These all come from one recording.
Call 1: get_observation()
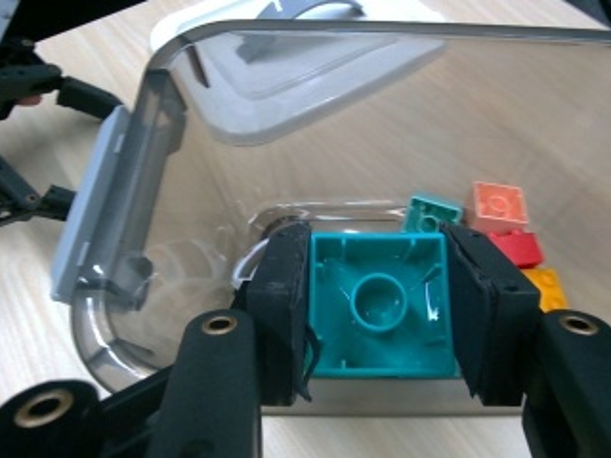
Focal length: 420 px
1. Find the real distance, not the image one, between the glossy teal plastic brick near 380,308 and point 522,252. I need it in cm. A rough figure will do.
Approximately 18 cm
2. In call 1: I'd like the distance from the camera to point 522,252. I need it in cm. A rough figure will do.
Approximately 23 cm
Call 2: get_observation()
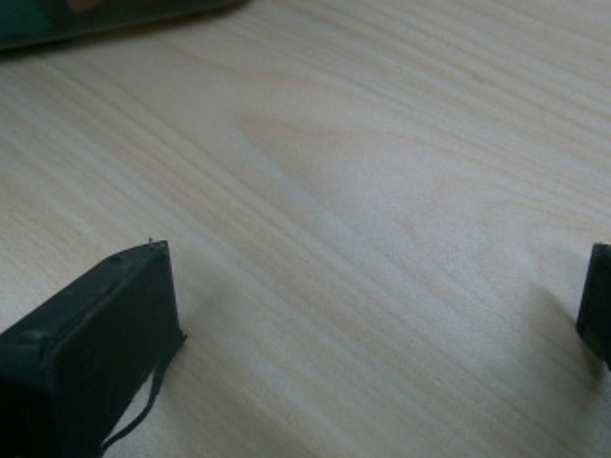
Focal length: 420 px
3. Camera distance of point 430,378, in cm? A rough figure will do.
Approximately 9 cm
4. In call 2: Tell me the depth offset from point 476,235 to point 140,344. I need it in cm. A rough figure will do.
Approximately -3 cm
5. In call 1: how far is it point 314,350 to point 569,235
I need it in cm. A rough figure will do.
Approximately 22 cm
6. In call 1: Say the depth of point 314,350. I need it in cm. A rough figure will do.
Approximately 9 cm
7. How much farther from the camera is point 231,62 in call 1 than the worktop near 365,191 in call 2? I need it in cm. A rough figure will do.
9 cm
